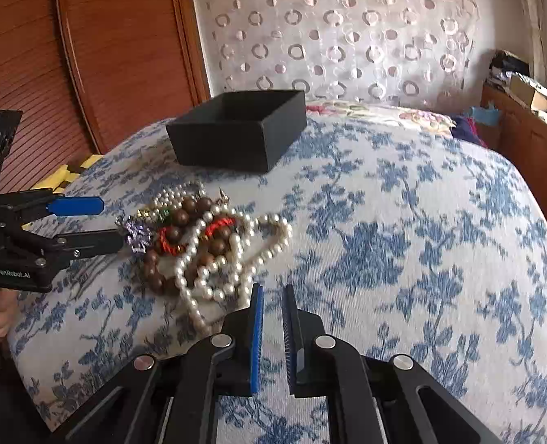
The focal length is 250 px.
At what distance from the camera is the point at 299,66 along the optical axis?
1814mm

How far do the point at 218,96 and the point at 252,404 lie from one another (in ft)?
1.18

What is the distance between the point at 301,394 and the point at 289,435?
2.01 inches

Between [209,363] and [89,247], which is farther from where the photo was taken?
[89,247]

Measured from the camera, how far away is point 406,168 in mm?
234

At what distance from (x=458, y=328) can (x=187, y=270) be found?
0.603 feet

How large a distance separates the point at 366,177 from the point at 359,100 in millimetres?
2006

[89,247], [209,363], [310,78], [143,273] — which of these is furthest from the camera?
[310,78]

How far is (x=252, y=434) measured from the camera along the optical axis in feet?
0.29

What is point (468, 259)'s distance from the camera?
0.14 metres

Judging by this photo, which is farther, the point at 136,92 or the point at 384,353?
the point at 136,92

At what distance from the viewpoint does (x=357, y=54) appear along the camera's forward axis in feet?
5.20

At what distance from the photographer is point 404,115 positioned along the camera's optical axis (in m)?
1.10

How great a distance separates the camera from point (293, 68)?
184.5 centimetres

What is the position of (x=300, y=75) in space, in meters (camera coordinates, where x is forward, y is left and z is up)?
(1.872, -0.227, 1.254)

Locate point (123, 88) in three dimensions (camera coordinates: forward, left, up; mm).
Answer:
(832, 648, 586)

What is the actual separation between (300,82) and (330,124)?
191.5 cm

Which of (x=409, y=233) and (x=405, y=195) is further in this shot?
(x=405, y=195)

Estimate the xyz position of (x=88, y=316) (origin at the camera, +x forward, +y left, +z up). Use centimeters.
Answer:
(14.4, 14.3, -7.2)

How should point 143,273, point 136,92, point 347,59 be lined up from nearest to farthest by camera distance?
point 143,273 → point 136,92 → point 347,59

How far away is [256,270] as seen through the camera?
16.1 cm

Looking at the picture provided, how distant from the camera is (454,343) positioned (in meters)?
0.10

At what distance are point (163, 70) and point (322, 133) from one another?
3.759 feet
